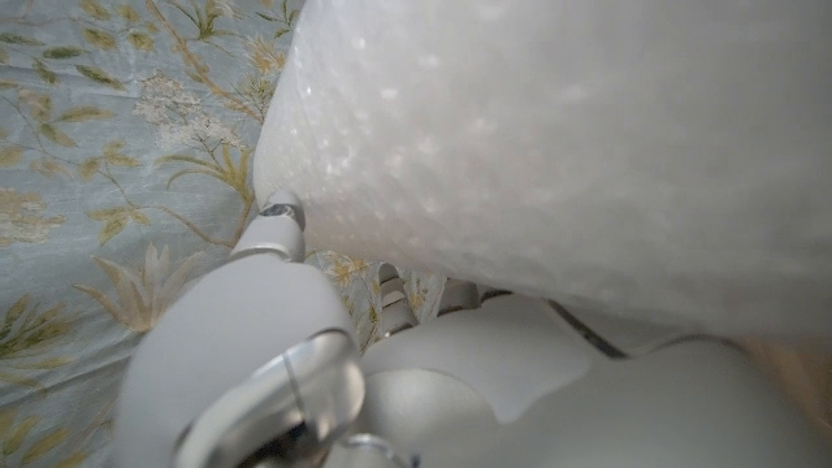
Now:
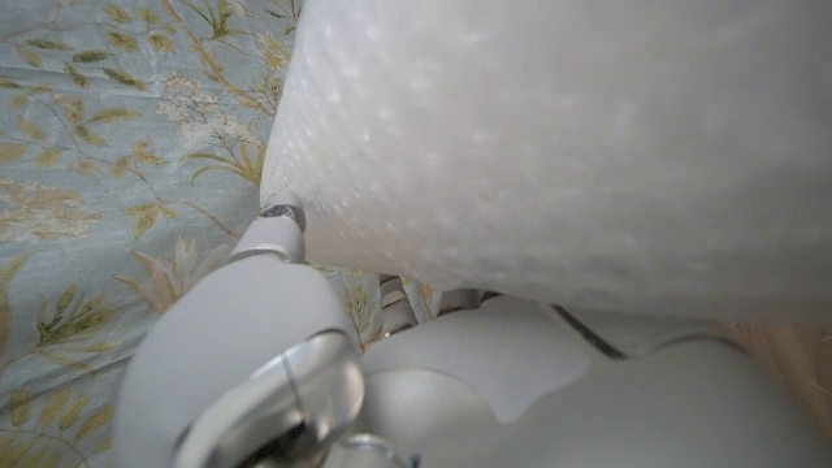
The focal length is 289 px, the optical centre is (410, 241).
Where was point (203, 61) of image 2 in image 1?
[186, 61]
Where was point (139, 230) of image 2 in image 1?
[106, 236]
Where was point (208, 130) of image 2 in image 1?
[189, 132]
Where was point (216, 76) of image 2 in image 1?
[200, 76]
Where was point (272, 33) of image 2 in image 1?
[262, 35]
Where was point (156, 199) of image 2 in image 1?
[127, 203]
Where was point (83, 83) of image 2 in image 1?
[53, 80]
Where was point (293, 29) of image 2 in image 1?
[285, 31]
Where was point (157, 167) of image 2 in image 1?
[131, 169]
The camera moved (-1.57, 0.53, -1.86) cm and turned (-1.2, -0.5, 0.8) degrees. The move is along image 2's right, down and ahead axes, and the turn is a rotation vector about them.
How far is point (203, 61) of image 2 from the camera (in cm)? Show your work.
Same point in image 1: (186, 61)
Lens distortion: small, but non-square pixels can throw off triangulation
Estimated depth ≈ 50.8 cm
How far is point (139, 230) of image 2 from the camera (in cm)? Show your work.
Same point in image 1: (106, 236)
Lens distortion: small
Without the rotation = (106, 236) rotated by (1.2, 0.5, -0.8) degrees = (111, 234)
Disparity in x = 111 − 139 = -28 px
Pixels from centre = 111 − 410 = -299 px
Depth = (focal length × move right − pixels from centre × move ahead) ÷ disparity = (289 × (-1.57) − (-299) × (-1.86)) ÷ (-28) = (-453.73 − 556.14) ÷ (-28) = -1009.87 ÷ (-28) = 36.1 cm
